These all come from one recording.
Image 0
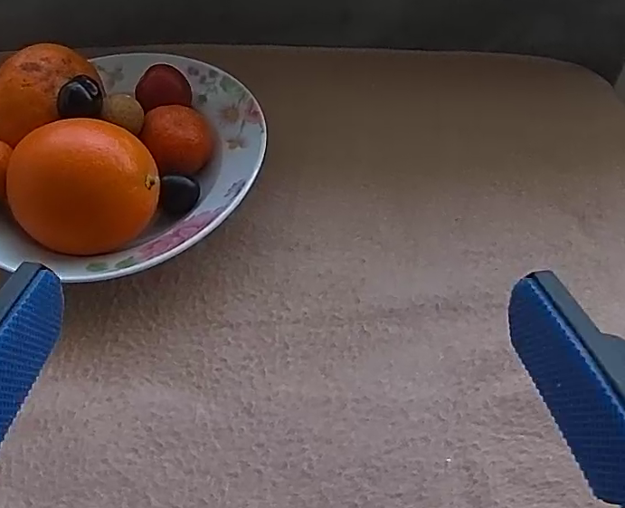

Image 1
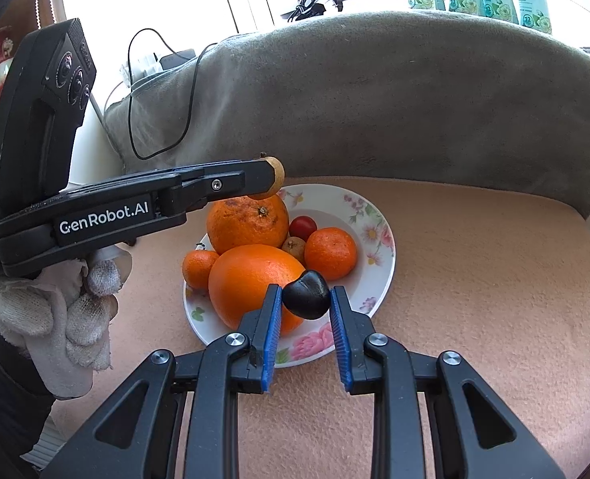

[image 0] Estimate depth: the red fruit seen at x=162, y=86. Around 298 millimetres
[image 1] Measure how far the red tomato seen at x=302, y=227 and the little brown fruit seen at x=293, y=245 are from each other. Around 24 millimetres
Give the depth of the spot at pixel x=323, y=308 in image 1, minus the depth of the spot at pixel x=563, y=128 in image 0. -216 millimetres
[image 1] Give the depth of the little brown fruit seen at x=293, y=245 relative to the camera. Around 205 millimetres
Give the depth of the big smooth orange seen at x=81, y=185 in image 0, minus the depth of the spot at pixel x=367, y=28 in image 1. 87 millimetres
